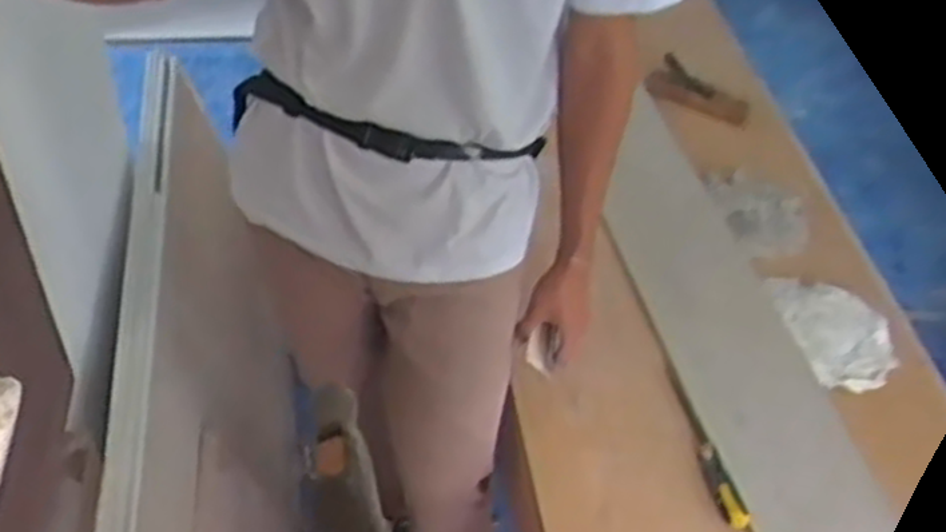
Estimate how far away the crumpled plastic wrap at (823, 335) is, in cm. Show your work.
Opposite edges: (791, 278), (860, 393)
Physical size ≈ 19.4 cm
Size in pixels = √((860 − 791)² + (393 − 278)²) = 134 px
Focal length ≈ 980 px
Distance = focal length × physical size ÷ size in pixels = 980 × 19.4 ÷ 134 = 141.9 cm
